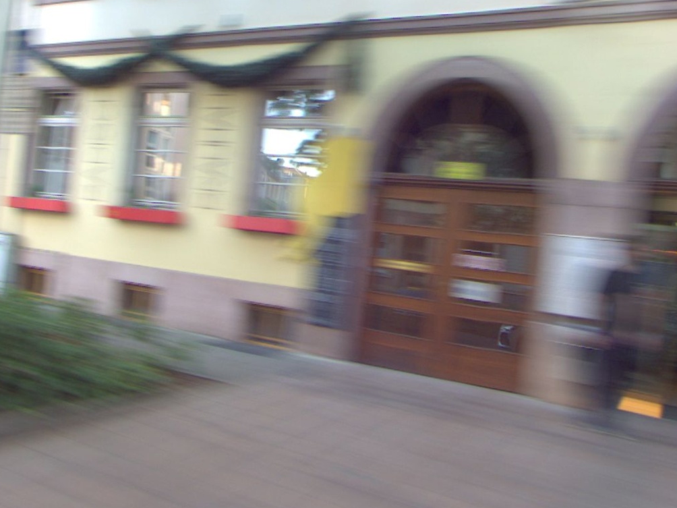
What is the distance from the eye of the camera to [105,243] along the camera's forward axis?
10852mm

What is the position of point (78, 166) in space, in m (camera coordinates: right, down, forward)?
(-4.43, -1.42, 11.22)

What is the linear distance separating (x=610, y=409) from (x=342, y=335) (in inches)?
138

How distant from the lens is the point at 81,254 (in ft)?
36.3

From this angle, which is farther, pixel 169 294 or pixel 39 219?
pixel 39 219

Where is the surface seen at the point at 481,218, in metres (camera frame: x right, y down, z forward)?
(2.29, -0.54, 10.85)

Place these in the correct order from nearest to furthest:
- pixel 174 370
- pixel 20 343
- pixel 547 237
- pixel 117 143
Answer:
1. pixel 20 343
2. pixel 174 370
3. pixel 547 237
4. pixel 117 143

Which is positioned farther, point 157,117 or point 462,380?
point 157,117

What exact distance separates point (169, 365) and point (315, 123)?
403 centimetres

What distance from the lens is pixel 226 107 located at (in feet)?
32.6

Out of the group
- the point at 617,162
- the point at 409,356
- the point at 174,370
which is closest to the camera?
the point at 174,370

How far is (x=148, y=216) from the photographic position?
10.1 meters

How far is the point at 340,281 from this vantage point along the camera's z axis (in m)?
8.76

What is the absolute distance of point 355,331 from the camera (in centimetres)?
898

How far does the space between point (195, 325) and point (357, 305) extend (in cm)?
258

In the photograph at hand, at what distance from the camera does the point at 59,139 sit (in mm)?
11765

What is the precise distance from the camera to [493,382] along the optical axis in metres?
8.12

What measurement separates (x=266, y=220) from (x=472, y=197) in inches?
110

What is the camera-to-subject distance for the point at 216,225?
32.3 ft

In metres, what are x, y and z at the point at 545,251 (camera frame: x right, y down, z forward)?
(2.45, -0.02, 7.99)

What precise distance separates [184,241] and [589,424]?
6.27 m

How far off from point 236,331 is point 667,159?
6743mm

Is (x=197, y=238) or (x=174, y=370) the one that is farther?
(x=197, y=238)
